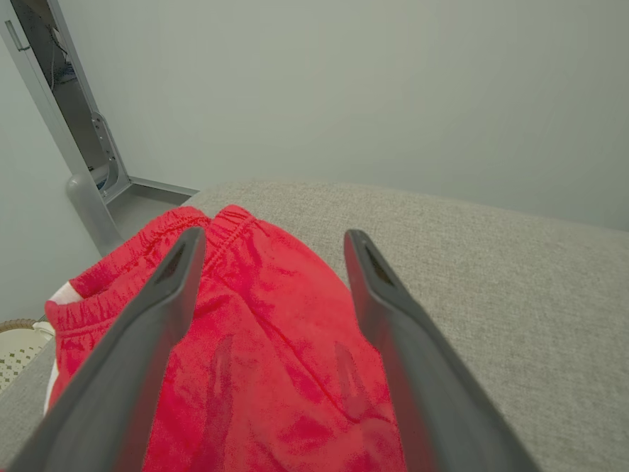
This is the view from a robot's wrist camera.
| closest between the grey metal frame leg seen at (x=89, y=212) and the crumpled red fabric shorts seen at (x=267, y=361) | The crumpled red fabric shorts |
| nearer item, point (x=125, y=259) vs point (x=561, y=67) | Point (x=125, y=259) |
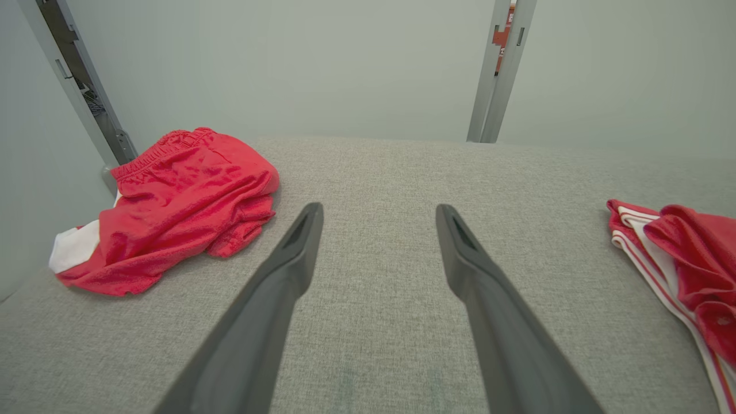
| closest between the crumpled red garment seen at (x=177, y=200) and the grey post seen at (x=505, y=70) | The crumpled red garment |
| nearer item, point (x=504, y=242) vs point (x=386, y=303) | Point (x=386, y=303) |
